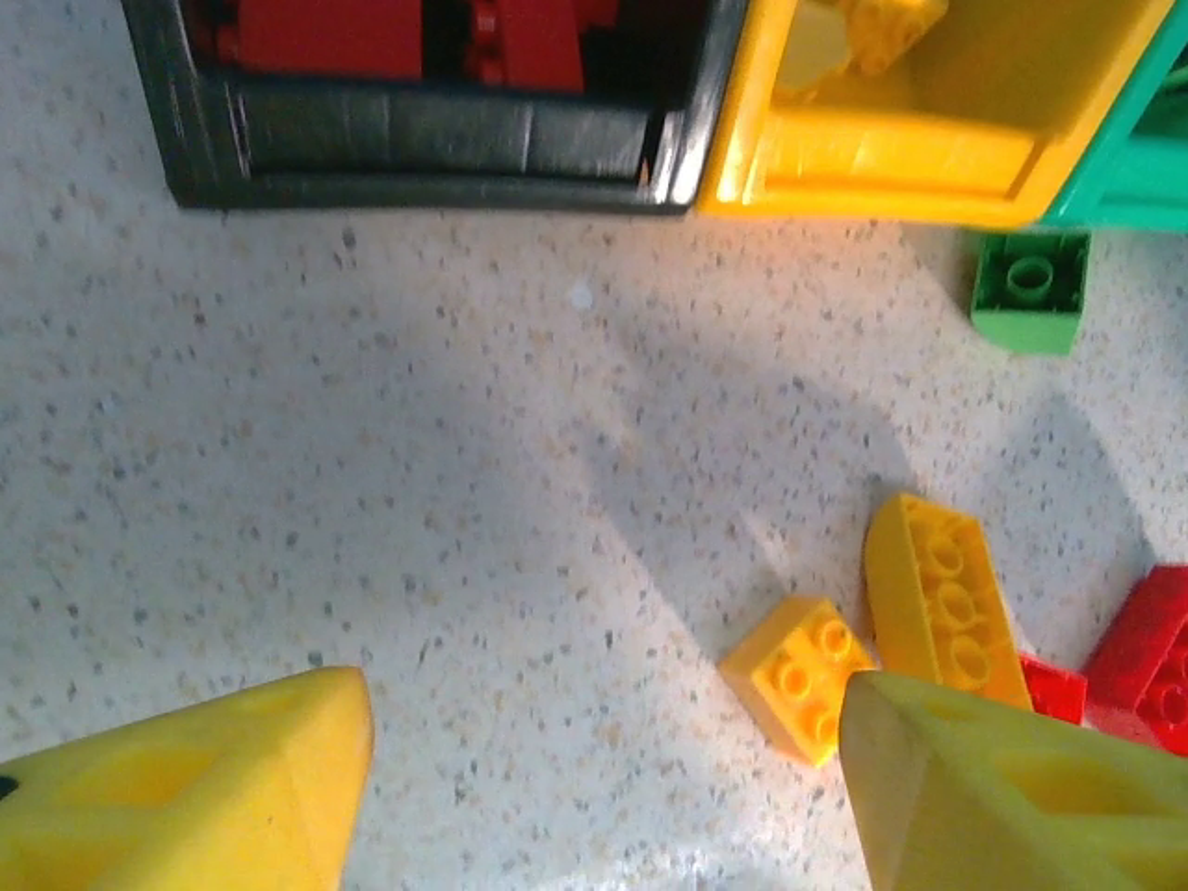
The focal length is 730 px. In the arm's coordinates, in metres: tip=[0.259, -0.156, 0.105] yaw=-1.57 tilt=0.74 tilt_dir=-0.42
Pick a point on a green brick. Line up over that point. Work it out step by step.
Green brick: at (1031, 292)
Where the gripper would land: (472, 648)
Offset right in the image ≈ 0.173 m
Offset up in the image ≈ 0.110 m
Image right, in the arm's axes = (cos(yaw), sin(yaw)) = (cos(-1.57), sin(-1.57)) = (0.001, -1.000)
Image up, in the arm's axes = (-sin(yaw), cos(yaw)) = (1.000, 0.001)
Move = offset right × image right + offset up × image up = 0.173 × (0.001, -1.000) + 0.110 × (1.000, 0.001) = (0.110, -0.173) m
Goal = tip + move = (0.259, -0.156) + (0.110, -0.173) = (0.369, -0.329) m
Distance to move = √(0.110² + (-0.173)²) = 0.205 m
Lined up already (within 0.02 m)? 0.205 ≥ 0.02, so no
